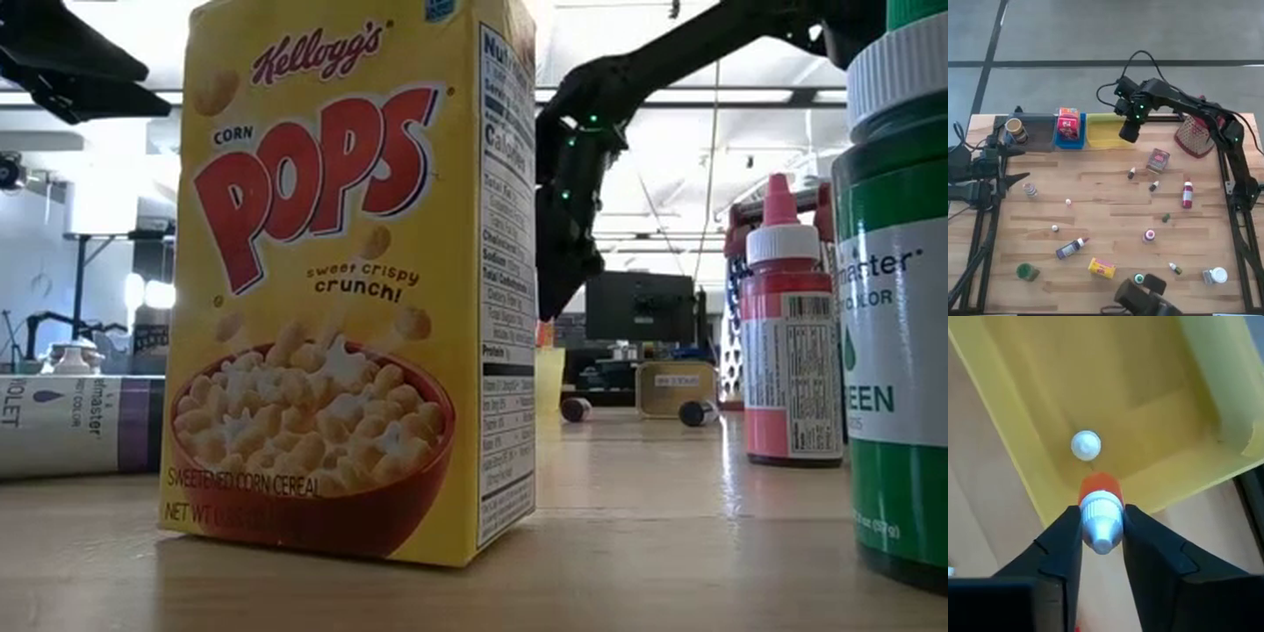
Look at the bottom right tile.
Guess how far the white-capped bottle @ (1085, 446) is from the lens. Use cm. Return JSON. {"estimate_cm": 19.0}
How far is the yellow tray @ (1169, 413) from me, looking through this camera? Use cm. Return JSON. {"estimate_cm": 20.1}
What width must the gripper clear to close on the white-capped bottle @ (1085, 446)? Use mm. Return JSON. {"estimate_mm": 20}
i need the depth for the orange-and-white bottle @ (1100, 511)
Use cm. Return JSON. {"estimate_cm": 9.6}
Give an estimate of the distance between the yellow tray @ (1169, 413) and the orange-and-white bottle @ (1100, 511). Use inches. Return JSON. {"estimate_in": 5.2}
